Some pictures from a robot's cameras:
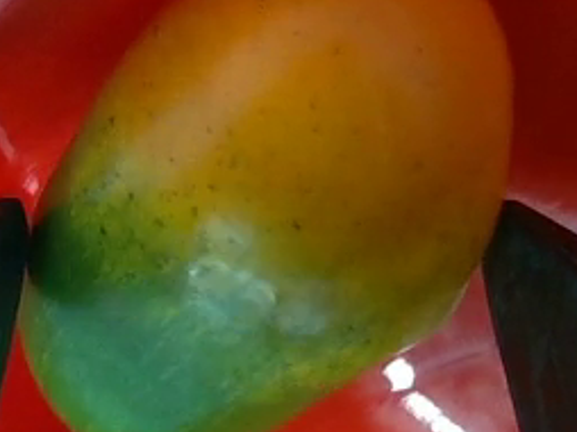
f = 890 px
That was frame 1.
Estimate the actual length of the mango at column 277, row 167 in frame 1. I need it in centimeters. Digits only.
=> 9.1
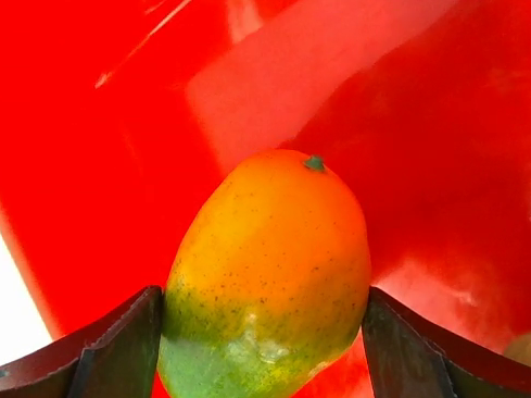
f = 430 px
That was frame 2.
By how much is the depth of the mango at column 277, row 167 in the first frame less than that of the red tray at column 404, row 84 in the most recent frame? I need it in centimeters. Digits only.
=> 3.9
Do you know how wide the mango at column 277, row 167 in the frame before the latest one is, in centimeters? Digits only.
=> 5.8
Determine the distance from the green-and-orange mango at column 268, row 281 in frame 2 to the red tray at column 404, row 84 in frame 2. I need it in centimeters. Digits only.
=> 9.4
